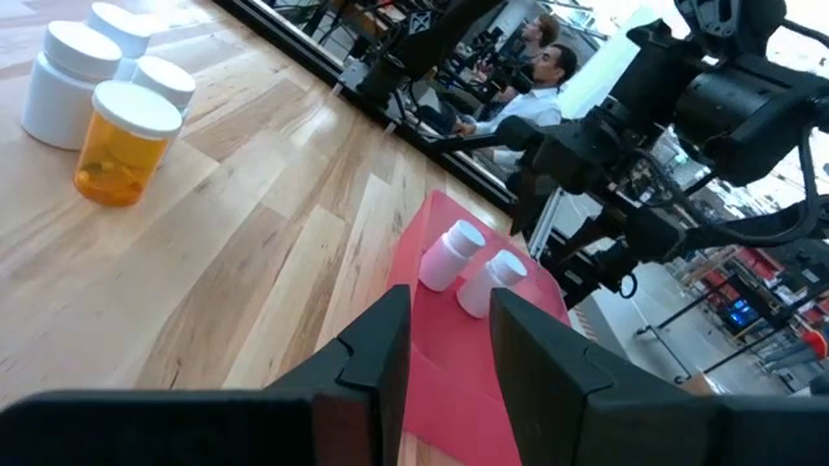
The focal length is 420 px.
[request] What's the span of the orange pill bottle along its longest direction? No need to be exact.
[reply] 8 centimetres
[request] Looking at this photo, what's the depth of the orange pill bottle? No need to be exact.
[reply] 24 centimetres
